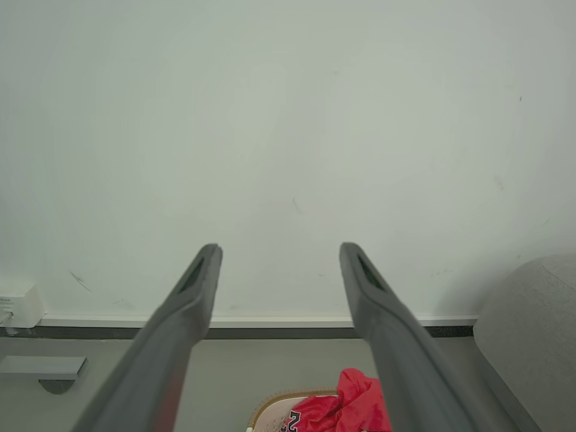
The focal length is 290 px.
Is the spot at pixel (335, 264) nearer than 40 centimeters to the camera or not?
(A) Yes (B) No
(B)

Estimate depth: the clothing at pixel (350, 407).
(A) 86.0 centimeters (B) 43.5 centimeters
(B)

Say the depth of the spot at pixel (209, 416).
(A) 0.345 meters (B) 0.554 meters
(B)

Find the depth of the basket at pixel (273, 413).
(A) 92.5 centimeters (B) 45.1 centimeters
(B)

